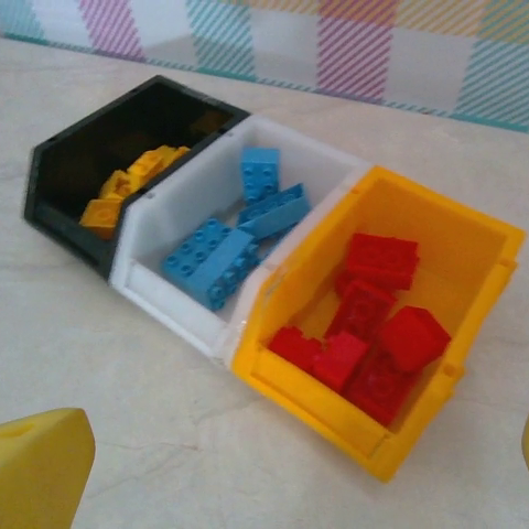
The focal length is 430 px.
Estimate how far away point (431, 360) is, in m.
0.277
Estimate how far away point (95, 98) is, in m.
0.541
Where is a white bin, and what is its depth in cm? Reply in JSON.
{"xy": [162, 299], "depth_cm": 30.7}
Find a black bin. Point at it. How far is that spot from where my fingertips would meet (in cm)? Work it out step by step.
Where the fingertips would meet: pixel (307, 429), depth ≈ 9.3 cm
Black bin: pixel (63, 237), depth ≈ 35.6 cm
Ahead = object depth - fingertip depth = 35.6 - 9.3 = 26.3 cm
Right of the fingertips ≈ -19.8 cm
Down from the fingertips ≈ -5.9 cm
Distance = sqrt(ahead^2 + right^2 + down^2) = sqrt(26.3^2 + (-19.8)^2 + (-5.9)^2) = 33.4 cm
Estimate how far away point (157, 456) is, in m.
0.282
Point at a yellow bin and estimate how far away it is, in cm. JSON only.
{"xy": [327, 408], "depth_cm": 25.5}
